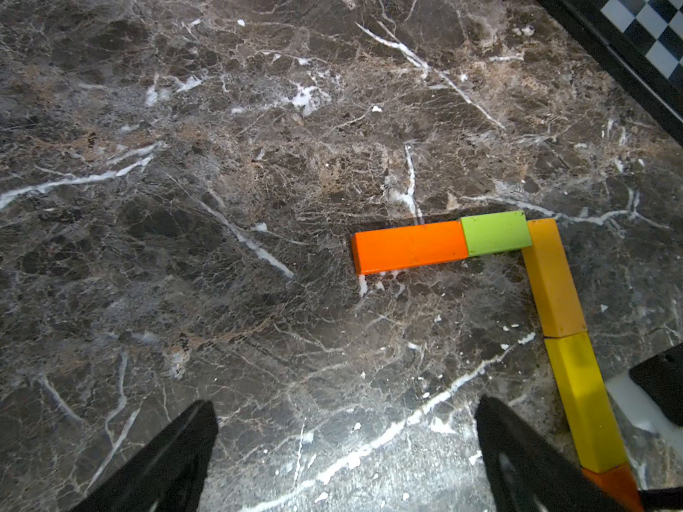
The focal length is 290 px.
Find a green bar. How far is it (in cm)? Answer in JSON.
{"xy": [495, 231], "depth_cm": 23.3}
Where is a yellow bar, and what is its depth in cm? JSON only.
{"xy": [594, 429], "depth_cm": 21.4}
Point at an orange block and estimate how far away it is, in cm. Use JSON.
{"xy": [415, 246], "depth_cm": 21.9}
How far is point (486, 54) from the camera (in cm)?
29.3
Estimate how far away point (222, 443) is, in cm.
18.2
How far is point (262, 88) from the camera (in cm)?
23.9
